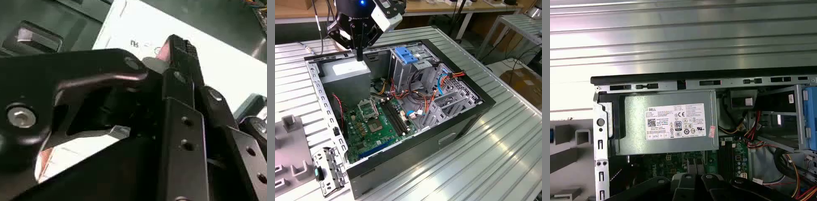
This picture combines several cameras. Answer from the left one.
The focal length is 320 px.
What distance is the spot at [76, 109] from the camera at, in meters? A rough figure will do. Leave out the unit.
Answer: 0.10
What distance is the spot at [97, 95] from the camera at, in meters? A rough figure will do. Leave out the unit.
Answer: 0.11
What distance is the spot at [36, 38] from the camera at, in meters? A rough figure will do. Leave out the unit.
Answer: 0.22
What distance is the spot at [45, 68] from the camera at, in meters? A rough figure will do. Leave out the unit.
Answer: 0.09
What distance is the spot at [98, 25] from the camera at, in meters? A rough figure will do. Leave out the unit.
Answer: 0.36
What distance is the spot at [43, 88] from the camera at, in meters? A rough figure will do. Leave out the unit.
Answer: 0.08
